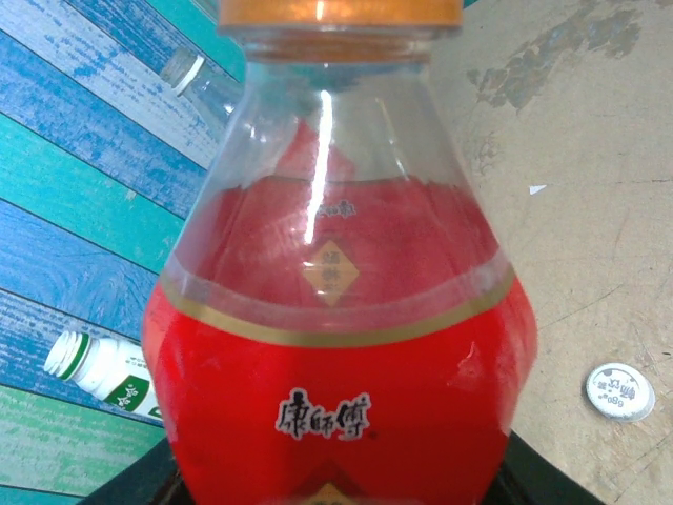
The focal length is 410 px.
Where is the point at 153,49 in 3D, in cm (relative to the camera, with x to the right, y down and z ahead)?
(-29.2, -32.0, 64.1)

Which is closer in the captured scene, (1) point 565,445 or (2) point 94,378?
(1) point 565,445

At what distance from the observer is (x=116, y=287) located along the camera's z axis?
555 mm

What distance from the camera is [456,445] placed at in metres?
0.051

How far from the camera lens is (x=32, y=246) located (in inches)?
19.64

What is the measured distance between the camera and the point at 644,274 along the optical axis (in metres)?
0.250

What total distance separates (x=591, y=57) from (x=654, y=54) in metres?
0.051

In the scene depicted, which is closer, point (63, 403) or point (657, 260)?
point (657, 260)

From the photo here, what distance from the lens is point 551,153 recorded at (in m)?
0.342

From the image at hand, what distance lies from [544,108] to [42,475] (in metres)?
0.665

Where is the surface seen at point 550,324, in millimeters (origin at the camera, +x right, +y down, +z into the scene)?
(143, 48, 274)

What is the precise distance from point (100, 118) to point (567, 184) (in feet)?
1.942

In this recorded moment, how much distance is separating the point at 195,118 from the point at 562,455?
666 millimetres

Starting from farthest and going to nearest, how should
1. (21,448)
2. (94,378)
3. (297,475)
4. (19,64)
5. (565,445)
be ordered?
(19,64), (21,448), (94,378), (565,445), (297,475)

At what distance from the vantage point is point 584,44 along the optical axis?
376mm

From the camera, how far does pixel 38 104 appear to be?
20.68 inches

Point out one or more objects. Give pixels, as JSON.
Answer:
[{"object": "red label", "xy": [342, 348]}]

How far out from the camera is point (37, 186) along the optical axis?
512 millimetres
